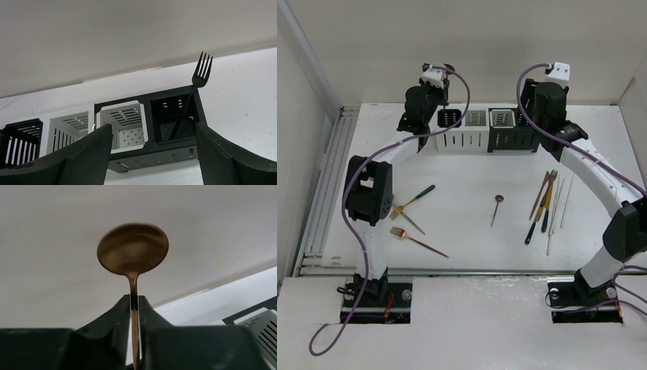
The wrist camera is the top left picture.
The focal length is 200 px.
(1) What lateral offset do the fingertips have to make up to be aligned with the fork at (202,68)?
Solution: 73 mm right
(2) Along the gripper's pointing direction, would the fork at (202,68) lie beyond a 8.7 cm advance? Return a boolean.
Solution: true
